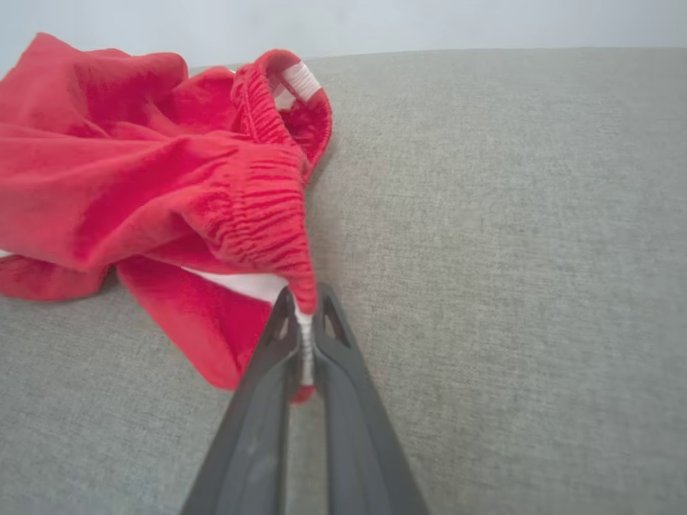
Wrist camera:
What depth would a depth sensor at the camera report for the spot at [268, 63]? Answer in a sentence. That's 18.3 centimeters.
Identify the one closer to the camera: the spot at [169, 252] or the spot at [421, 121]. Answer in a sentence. That's the spot at [169, 252].
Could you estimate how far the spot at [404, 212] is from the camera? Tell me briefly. Somewhere near 17.1 centimeters.
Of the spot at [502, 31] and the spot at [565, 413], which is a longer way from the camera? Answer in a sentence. I think the spot at [502, 31].
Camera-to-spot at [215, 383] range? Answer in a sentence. The depth is 12.3 centimeters.
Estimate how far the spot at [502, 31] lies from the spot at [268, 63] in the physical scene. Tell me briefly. Close to 39.9 centimeters.
